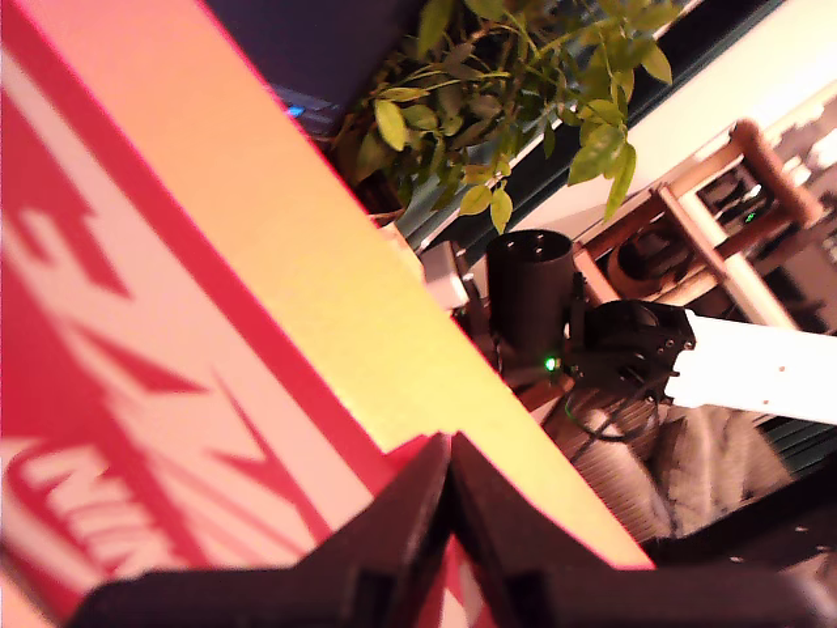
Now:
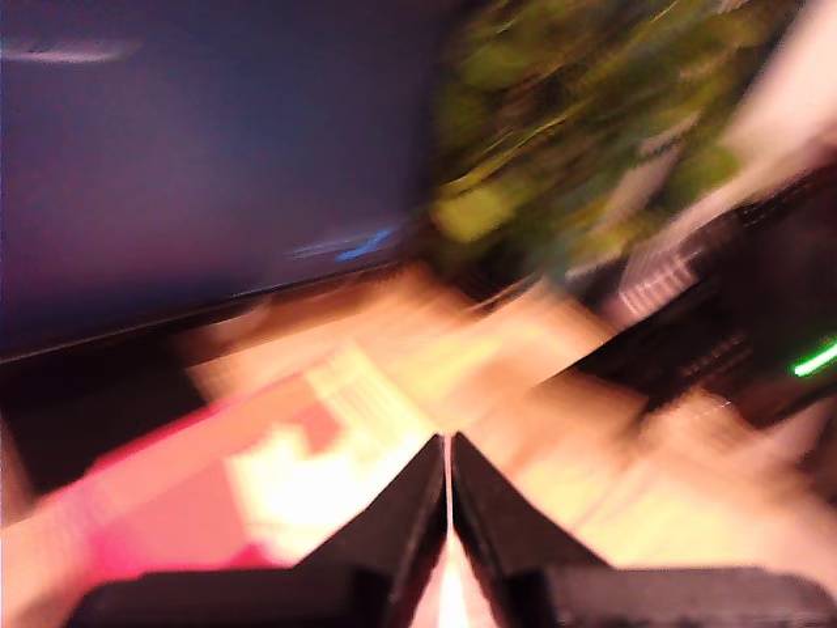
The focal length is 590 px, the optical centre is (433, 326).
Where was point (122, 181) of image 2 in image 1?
out of view
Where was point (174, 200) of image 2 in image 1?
out of view
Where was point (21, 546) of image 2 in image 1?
out of view
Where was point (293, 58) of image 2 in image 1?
out of view
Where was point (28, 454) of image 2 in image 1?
out of view
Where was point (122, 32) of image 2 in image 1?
out of view
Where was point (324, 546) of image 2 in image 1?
on the gripper
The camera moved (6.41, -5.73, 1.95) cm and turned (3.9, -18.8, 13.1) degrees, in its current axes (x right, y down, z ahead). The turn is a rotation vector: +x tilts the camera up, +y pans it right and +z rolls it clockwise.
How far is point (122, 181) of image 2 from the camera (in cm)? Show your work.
Match in image 1: out of view, so can't triangulate
Estimated depth ≈ 34.1 cm
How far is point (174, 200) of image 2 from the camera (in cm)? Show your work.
Match in image 1: out of view, so can't triangulate
Estimated depth ≈ 37.0 cm
